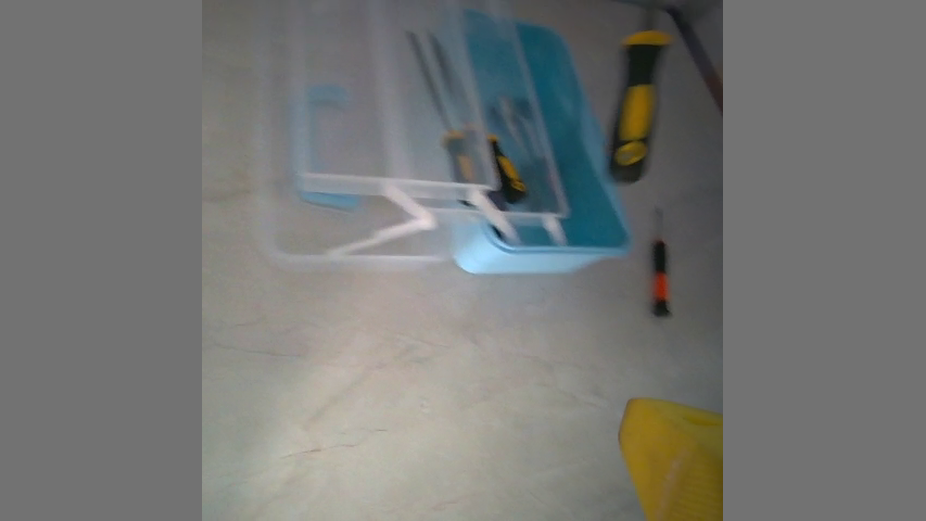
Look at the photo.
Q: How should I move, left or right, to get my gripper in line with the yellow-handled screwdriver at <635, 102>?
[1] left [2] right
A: 2
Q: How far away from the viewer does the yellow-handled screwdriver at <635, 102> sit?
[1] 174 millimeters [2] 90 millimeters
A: 1
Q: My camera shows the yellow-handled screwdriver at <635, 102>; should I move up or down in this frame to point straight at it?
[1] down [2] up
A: 2
